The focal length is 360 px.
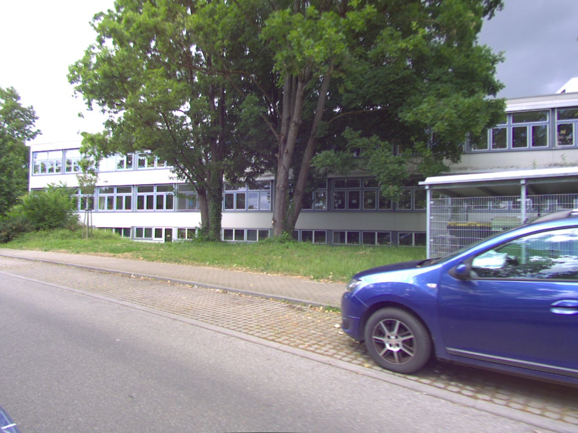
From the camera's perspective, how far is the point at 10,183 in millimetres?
22357

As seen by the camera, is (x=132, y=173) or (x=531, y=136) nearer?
(x=531, y=136)

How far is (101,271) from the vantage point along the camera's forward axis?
1057 cm

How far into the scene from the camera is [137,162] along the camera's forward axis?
33.2 meters

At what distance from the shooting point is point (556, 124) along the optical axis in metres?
23.7

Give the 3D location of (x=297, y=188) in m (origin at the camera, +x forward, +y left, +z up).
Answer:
(19.30, -0.43, 1.44)

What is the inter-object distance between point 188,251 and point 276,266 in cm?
551

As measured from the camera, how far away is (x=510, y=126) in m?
24.4

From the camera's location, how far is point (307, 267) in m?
10.3

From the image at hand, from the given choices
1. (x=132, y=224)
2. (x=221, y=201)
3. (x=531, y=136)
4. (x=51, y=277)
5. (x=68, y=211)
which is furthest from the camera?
(x=132, y=224)

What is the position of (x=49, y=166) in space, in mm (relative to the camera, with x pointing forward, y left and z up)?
(39378, 27290, 5524)

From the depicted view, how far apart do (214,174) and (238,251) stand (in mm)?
6608

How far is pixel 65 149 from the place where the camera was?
3581 centimetres

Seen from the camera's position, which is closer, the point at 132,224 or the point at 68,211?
the point at 68,211

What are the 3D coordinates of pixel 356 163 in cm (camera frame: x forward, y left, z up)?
(1554, -284, 218)

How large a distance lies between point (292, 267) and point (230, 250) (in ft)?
18.1

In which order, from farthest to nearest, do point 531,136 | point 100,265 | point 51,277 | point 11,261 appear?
point 531,136 → point 11,261 → point 100,265 → point 51,277

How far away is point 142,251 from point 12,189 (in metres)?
14.1

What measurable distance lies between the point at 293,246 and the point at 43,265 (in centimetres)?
956

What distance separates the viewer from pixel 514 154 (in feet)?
79.3

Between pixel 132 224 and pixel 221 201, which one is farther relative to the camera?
pixel 132 224

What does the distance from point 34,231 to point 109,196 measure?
1165cm

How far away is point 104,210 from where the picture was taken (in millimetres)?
34150
